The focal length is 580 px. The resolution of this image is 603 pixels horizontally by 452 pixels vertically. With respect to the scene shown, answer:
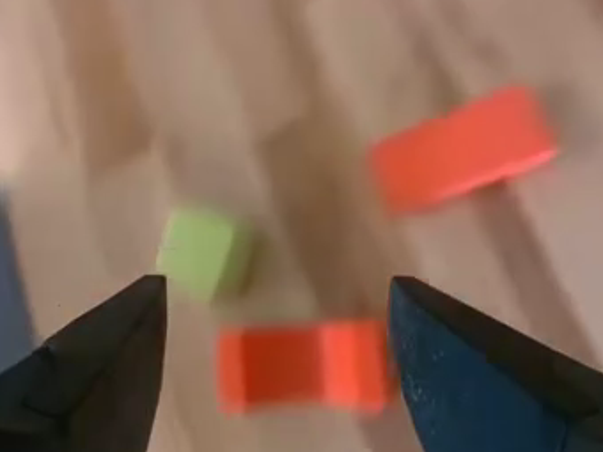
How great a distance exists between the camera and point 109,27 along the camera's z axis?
11.21 inches

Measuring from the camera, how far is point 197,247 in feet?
0.739

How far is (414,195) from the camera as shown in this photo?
221 millimetres

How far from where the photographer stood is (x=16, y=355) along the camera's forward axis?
0.829 ft

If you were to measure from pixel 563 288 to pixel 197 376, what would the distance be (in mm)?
148

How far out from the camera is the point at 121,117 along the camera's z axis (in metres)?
0.275

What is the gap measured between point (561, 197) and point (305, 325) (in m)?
0.107

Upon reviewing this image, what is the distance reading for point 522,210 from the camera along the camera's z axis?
0.738 ft

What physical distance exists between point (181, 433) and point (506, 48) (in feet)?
0.680

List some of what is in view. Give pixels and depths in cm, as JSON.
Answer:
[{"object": "red bar", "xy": [460, 149], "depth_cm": 21.9}]

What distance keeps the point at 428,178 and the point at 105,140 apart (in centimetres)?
15.6

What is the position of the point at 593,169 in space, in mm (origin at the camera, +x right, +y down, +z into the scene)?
(105, -21, 221)

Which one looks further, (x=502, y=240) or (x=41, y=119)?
(x=41, y=119)

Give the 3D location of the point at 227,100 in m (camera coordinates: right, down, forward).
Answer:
(-0.034, -0.058, 0.262)

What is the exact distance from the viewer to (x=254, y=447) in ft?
0.779

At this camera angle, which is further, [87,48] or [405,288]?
[87,48]

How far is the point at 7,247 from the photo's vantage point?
27.5cm

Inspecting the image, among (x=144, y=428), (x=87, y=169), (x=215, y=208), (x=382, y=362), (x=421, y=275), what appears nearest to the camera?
(x=144, y=428)
